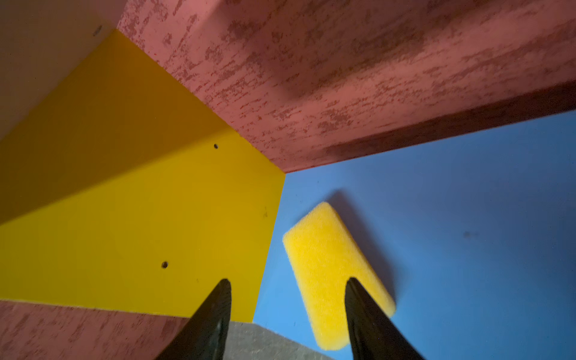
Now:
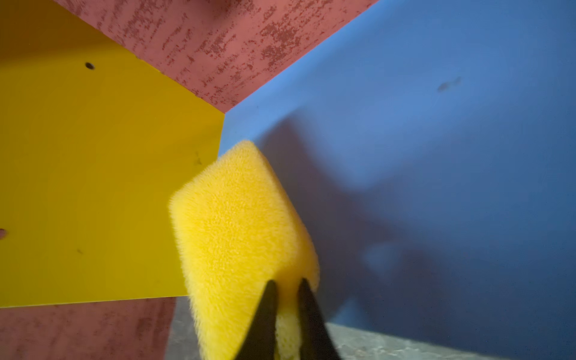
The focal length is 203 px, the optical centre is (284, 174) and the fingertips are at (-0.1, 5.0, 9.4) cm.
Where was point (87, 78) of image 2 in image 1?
[213, 155]
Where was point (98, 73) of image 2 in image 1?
[220, 151]
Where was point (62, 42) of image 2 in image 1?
[204, 131]
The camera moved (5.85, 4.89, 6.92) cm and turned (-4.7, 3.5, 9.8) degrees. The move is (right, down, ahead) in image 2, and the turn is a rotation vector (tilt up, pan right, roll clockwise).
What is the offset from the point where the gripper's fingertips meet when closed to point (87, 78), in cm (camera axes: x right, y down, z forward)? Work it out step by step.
Same point in image 1: (213, 155)
Lens distortion: small
With the camera's turn undone = (213, 155) rotated by (4.7, -3.5, -9.8) degrees = (194, 151)
Shift in x = 194 - 87 = 107 px
Pixels from centre = 194 - 284 = -90 px
Depth = (focal length * move right - pixels from centre * move ahead) / shift = (203 * 5.85 - (-90) * 6.92) / 107 = (1187.55 - (-622.8)) / 107 = 1810.35 / 107 = 16.9 cm
Right of the camera ~ -16.5 cm
Down from the camera ~ -7.6 cm
From the fingertips = (right, down, depth) - fingertips = (-16.5, -7.6, 16.9) - (-0.1, 5.0, 9.4) = (-16.4, -12.6, 7.5) cm
Between the fingers? no
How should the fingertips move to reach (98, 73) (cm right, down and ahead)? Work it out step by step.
Same point in image 1: (220, 151)
Lens distortion: small
With the camera's turn undone = (220, 151) rotated by (4.7, -3.5, -9.8) degrees = (201, 146)
Shift in x = 201 - 98 = 103 px
Pixels from centre = 201 - 284 = -83 px
Depth = (focal length * move right - pixels from centre * move ahead) / shift = (203 * 5.85 - (-83) * 6.92) / 103 = (1187.55 - (-574.36)) / 103 = 1761.91 / 103 = 17.1 cm
Right of the camera ~ -15.7 cm
Down from the camera ~ -8.0 cm
From the fingertips = (right, down, depth) - fingertips = (-15.7, -8.0, 17.1) - (-0.1, 5.0, 9.4) = (-15.6, -13.0, 7.7) cm
Between the fingers? no
